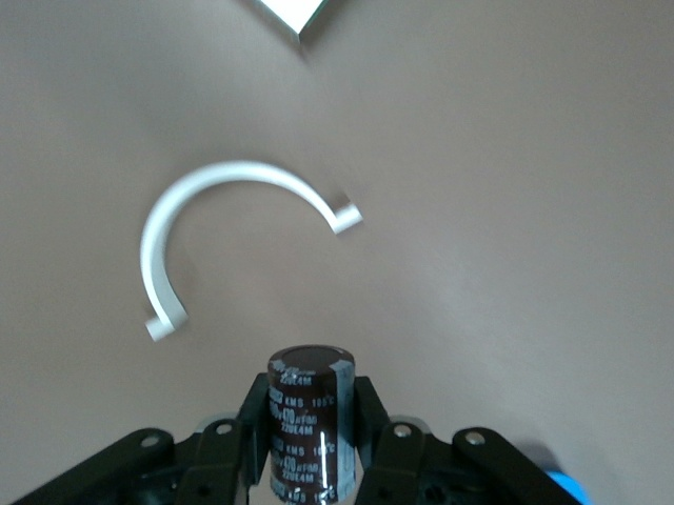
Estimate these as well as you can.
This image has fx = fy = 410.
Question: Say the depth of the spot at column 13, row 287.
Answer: about 345 mm

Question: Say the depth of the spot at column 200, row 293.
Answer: about 353 mm

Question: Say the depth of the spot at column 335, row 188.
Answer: about 336 mm

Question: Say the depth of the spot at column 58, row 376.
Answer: about 368 mm

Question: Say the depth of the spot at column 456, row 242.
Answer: about 353 mm

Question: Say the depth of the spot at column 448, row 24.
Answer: about 309 mm

